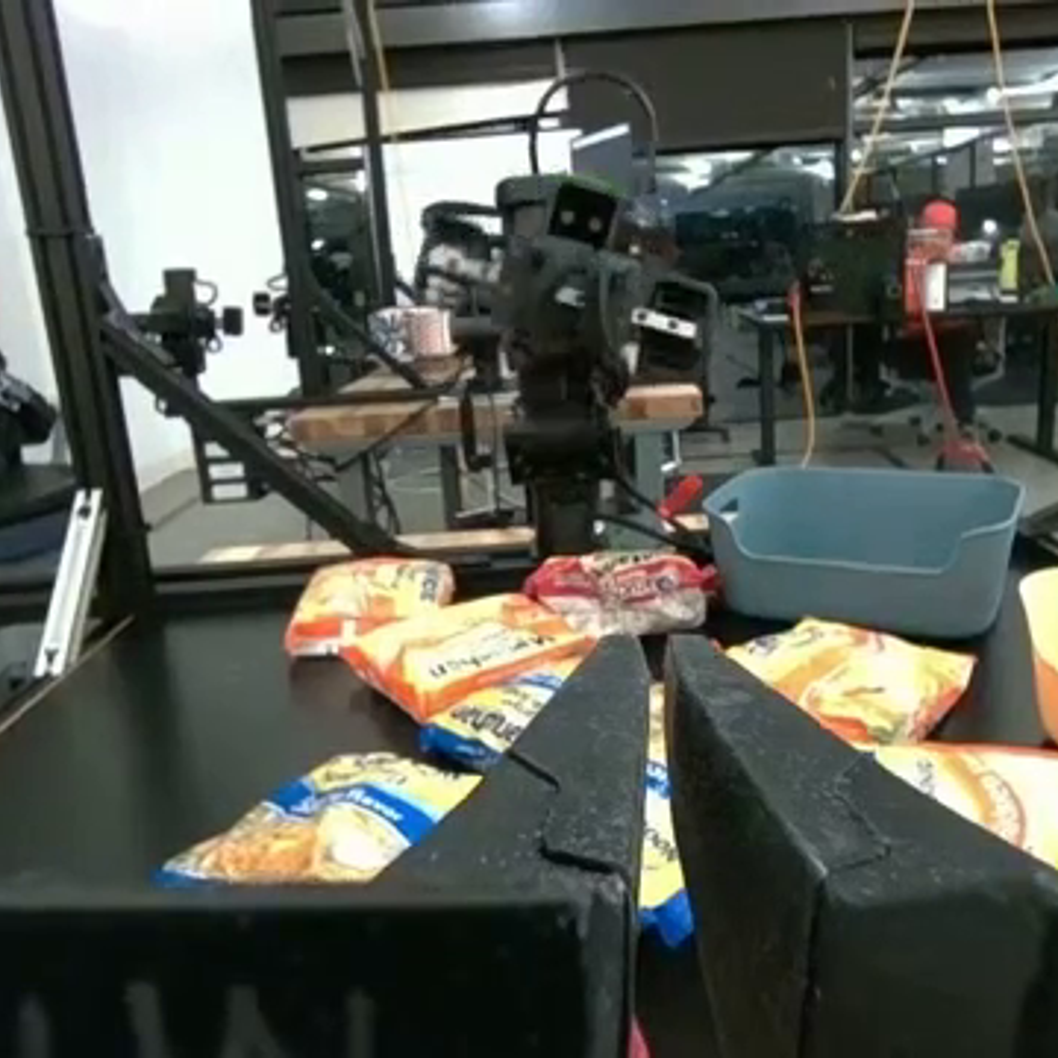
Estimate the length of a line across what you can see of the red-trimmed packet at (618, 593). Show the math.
Physical size ≈ 11.9 cm
Opposite edges: (527, 593), (706, 593)
Apparent size = 706 - 527 = 179 px
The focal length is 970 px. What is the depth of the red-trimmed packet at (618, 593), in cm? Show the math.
Depth = focal length × physical size / apparent size = 970 × 11.9 / 179 = 64.5 cm
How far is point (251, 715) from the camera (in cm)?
54.5
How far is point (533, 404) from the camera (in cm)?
70.6
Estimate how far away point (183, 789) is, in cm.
47.0
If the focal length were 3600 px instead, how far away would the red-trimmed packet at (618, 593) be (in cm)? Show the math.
Depth = focal length × physical size / apparent size = 3600 × 11.9 / 179 = 239.3 cm
